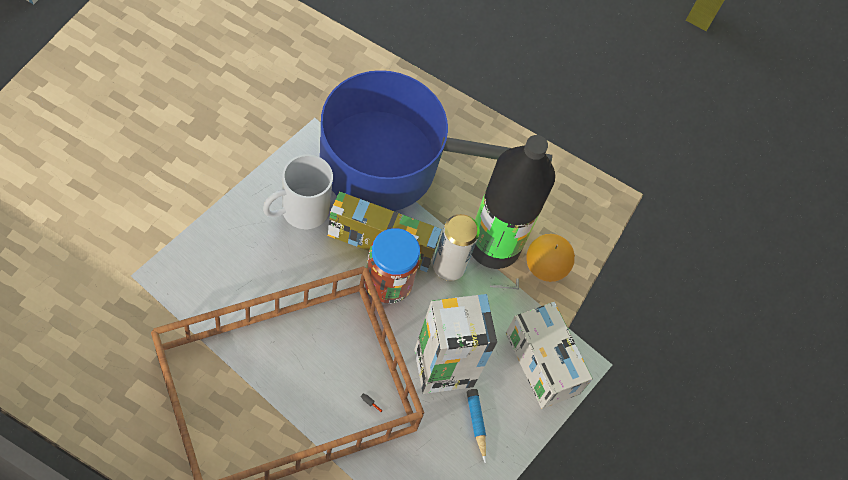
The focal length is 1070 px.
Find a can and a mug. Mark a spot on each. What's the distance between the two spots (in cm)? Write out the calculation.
Can: pixel (455, 247), depth ~ 158.8 cm
Mug: pixel (303, 182), depth ~ 171.6 cm
Gap in the image plane ~ 26.1 cm
Depth gap = 171.6 - 158.8 = 12.8 cm
Straight-line distance = sqrt(gap in the image plane**2 + depth gap**2) = sqrt(26.1**2 + 12.8**2) = 29.1 cm
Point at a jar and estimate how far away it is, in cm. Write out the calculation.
Location: (393, 264)
Opposite edges: (368, 261), (416, 270)
Apparent span = sqrt((416 - 368)**2 + (270 - 261)**2) = 49 px
Real span ~ 7.2 cm
Depth = focal length * real span / apparent span = 1070 * 7.2 / 49 = 157.2 cm
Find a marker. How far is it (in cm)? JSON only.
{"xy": [477, 420], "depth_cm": 158.3}
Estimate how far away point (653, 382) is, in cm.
254.3
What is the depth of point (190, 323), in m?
1.530
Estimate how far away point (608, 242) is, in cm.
176.6
